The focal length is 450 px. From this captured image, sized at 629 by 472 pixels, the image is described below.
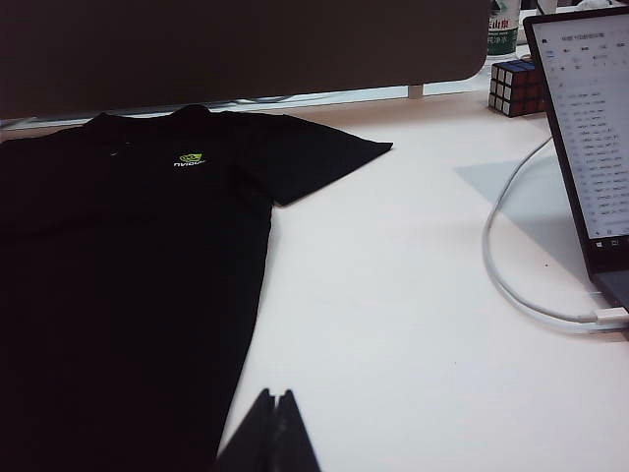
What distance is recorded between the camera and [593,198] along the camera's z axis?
0.998ft

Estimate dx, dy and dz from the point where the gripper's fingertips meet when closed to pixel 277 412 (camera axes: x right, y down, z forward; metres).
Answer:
(-0.015, 0.062, 0.154)

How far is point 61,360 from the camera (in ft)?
0.972

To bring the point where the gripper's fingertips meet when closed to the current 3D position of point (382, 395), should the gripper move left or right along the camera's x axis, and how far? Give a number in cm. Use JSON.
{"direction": "right", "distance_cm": 4.4}

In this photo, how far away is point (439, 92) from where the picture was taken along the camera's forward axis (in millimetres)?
715

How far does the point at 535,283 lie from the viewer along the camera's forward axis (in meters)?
0.319

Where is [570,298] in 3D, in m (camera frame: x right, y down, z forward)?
(0.169, 0.043, 0.303)

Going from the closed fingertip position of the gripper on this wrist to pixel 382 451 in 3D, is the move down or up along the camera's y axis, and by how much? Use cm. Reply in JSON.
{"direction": "down", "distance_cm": 7.2}

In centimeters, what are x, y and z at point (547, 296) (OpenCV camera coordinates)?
(15.5, 4.2, 30.6)

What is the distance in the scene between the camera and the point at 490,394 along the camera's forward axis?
247 mm

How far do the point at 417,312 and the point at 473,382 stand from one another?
2.47 inches

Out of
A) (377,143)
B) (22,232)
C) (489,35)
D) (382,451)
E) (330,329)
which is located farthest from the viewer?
(489,35)

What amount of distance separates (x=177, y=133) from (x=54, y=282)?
324 mm

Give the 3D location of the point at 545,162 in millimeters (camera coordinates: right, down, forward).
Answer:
(238, -76, 473)

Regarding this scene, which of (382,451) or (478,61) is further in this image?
(478,61)

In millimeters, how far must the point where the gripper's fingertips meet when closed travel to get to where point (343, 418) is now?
162

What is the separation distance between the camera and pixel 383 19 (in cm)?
62.2

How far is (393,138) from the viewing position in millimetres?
575

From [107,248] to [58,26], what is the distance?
450 millimetres

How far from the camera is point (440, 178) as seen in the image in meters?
0.469

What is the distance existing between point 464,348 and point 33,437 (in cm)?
25.4

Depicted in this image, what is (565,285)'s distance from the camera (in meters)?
0.314

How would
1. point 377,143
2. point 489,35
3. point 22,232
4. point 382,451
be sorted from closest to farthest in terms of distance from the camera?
point 382,451
point 22,232
point 377,143
point 489,35

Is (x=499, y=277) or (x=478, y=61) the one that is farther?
(x=478, y=61)

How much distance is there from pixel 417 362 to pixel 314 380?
62mm

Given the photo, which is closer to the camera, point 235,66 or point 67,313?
point 67,313

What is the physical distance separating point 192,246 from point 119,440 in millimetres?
183
